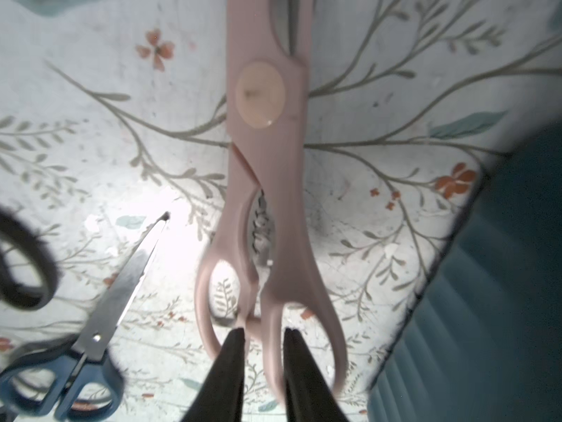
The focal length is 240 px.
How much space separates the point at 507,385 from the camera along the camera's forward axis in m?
0.079

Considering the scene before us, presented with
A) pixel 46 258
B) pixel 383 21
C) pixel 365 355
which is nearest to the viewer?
pixel 383 21

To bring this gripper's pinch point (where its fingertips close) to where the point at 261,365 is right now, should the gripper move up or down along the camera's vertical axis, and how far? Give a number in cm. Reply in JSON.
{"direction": "down", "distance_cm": 4.6}

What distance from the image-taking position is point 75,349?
0.421 ft

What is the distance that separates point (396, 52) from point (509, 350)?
0.097 m

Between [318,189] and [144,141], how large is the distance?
71 mm

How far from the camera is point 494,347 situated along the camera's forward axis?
0.280 feet

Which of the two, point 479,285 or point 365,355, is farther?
point 365,355

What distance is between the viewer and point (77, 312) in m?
0.123

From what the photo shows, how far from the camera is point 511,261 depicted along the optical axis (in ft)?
0.283

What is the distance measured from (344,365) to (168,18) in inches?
5.03

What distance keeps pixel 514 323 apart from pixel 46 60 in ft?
0.558

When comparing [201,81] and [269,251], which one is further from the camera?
[269,251]

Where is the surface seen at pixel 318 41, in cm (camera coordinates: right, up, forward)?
(1.2, 5.2, 7.7)

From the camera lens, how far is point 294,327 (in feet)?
0.468

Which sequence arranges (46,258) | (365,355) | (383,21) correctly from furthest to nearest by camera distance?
(365,355), (46,258), (383,21)

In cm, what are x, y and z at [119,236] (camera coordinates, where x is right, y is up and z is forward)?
(-7.3, -1.1, 10.3)

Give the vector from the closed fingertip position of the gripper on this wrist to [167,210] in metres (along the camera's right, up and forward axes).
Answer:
(-0.044, 0.049, 0.004)

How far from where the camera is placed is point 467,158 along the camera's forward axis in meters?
0.102

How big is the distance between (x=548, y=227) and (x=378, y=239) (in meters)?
0.054

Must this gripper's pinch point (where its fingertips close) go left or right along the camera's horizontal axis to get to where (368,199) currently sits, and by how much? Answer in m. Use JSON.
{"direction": "right", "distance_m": 0.043}

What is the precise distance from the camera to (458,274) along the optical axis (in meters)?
0.106

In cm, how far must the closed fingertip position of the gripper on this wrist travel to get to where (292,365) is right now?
2.3

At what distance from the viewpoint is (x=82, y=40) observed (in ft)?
0.229

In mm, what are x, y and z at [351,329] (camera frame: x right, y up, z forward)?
(42, -67, 148)

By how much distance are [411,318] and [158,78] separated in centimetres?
16.2

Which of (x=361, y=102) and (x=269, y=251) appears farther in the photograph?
(x=269, y=251)
